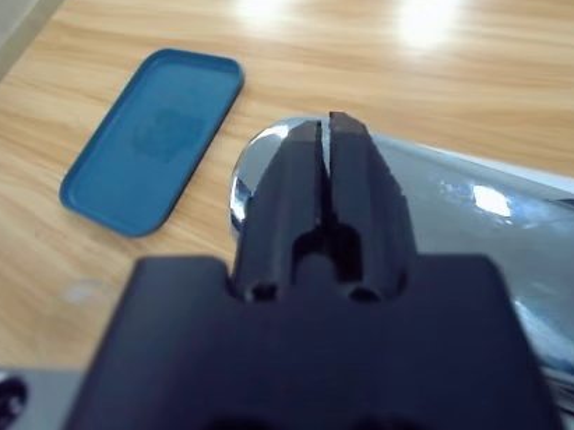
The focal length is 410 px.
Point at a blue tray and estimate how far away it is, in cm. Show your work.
Pixel: (124, 182)
Endpoints: (100, 224), (198, 54)
Apparent span = √((198 − 100)² + (224 − 54)²) = 196 px
True span ≈ 23.4 cm
Distance = focal length × true span / apparent span = 410 × 23.4 / 196 = 48.9 cm
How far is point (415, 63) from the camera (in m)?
0.423
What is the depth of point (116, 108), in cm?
53.3
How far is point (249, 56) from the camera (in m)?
0.507
